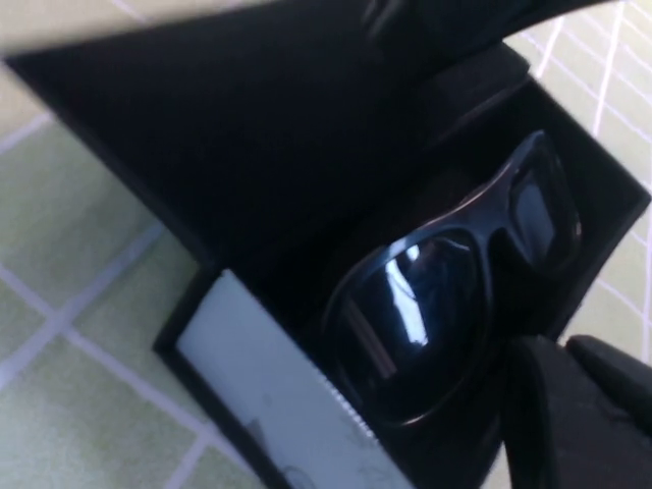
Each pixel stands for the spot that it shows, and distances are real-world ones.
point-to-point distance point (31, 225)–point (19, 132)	2.7 cm
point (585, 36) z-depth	37.5 cm
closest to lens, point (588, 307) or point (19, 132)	point (19, 132)
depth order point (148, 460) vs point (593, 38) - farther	point (593, 38)
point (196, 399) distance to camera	13.3 cm
